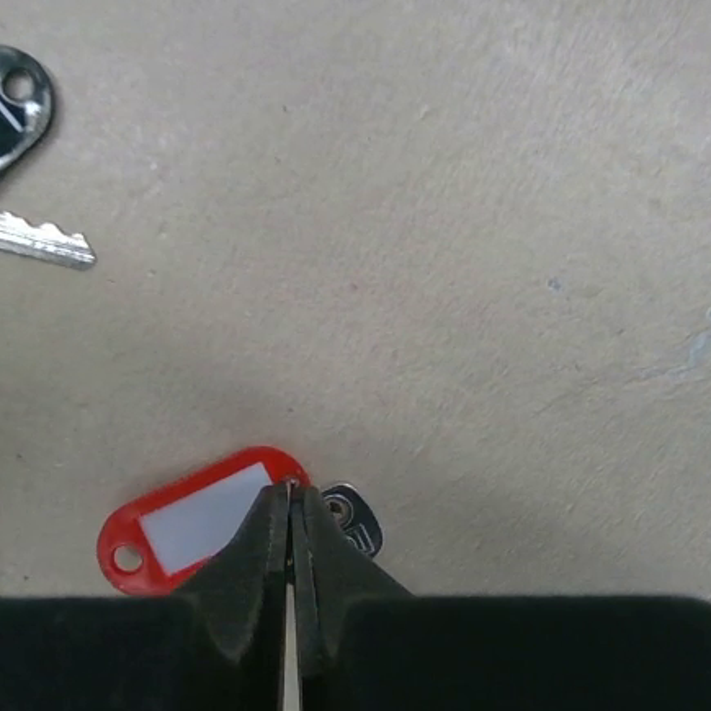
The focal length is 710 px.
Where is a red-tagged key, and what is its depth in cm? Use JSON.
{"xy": [169, 530], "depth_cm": 15.7}
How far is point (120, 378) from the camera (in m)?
0.158
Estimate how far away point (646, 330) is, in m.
0.149
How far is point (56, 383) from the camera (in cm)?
15.9
